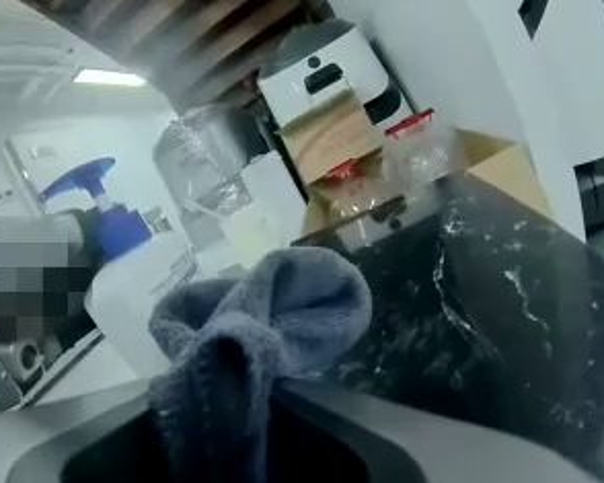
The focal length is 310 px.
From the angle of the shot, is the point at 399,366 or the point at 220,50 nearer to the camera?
the point at 399,366

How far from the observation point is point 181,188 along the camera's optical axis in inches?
60.58

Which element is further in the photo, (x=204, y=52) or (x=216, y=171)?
(x=204, y=52)

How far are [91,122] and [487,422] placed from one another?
3.828m

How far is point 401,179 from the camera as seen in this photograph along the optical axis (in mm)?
1006

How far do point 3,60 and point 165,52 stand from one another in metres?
1.297

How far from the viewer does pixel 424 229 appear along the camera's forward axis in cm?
35.0

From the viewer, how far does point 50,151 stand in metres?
2.199

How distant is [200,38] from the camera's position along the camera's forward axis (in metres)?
1.775

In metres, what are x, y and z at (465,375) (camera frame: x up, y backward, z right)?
(-0.076, -0.172, 0.096)

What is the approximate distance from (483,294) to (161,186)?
3.916 metres

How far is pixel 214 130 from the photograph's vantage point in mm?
1470

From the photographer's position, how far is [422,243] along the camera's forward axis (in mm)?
325

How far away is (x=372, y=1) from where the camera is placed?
3.409 ft

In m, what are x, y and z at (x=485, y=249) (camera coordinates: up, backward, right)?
(-0.008, -0.263, 0.160)

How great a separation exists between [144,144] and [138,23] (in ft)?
7.436

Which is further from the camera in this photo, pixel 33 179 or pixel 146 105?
pixel 146 105
